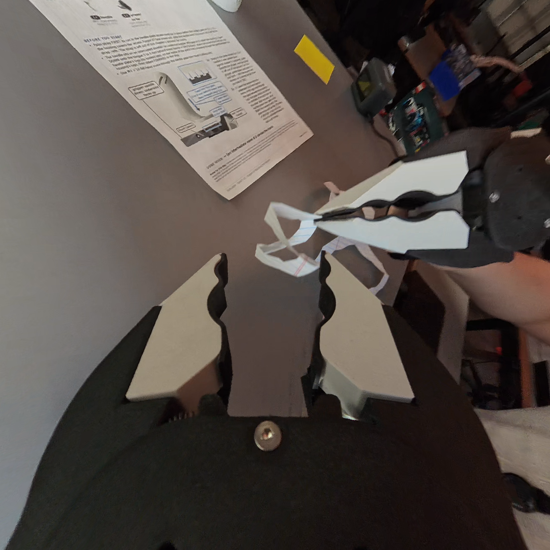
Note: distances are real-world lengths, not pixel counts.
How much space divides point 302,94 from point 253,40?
0.103 meters

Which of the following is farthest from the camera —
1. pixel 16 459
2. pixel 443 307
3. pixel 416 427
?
pixel 443 307

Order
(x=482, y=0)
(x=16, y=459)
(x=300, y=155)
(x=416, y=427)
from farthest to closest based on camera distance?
(x=482, y=0) > (x=300, y=155) > (x=16, y=459) > (x=416, y=427)

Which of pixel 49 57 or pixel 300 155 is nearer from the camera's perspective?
pixel 49 57

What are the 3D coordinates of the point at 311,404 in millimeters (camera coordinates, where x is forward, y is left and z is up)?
(227, -36, -127)

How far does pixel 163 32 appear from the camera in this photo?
10.43 inches

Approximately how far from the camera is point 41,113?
0.594ft

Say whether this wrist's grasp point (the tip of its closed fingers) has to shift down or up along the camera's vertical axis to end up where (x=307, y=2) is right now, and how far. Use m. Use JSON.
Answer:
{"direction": "up", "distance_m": 1.588}

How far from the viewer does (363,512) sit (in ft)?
0.132

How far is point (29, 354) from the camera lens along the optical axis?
14.2 cm

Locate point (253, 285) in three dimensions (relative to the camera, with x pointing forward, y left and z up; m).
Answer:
(0.234, 0.022, -0.011)

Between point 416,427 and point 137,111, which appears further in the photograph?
point 137,111

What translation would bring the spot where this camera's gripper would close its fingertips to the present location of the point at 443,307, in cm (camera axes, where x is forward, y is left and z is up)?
(26.0, -30.2, -7.2)

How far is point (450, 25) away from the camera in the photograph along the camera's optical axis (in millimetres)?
2652

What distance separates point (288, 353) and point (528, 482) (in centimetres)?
30.8

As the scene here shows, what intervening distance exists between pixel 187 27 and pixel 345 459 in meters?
0.438

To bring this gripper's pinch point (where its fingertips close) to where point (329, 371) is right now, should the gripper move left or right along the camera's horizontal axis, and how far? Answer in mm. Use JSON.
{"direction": "right", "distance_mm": 17}

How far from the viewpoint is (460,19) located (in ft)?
10.521

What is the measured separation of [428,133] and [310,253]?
1322 mm

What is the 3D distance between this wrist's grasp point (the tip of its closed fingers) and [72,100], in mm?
221

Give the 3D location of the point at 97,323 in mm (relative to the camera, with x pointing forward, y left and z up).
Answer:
(163, 125, -34)

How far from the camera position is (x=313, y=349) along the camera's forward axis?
9.73 inches

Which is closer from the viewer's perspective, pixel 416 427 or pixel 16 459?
pixel 416 427

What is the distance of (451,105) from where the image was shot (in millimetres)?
2134

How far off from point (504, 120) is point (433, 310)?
61.87 inches

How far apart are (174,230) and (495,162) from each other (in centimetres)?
24.1

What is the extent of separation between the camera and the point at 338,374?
2.62 inches
